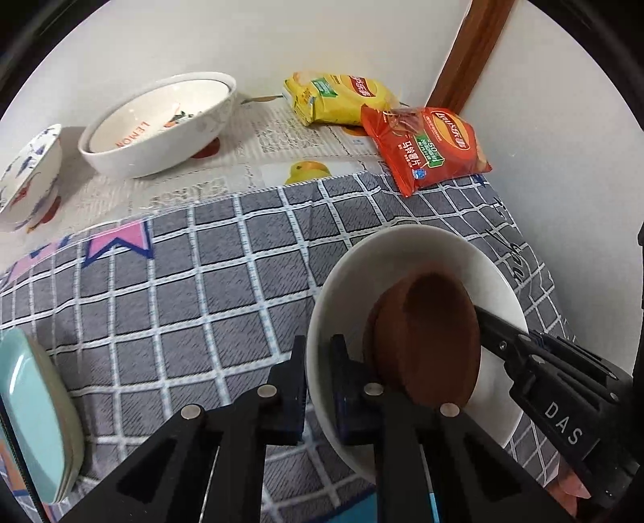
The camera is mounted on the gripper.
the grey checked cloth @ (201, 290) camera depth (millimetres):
170
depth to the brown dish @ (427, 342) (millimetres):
110
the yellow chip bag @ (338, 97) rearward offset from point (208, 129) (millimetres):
64
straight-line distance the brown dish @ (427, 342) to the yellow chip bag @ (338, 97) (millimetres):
300
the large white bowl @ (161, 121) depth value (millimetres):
235
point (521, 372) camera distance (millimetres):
82
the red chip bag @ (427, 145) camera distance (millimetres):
226
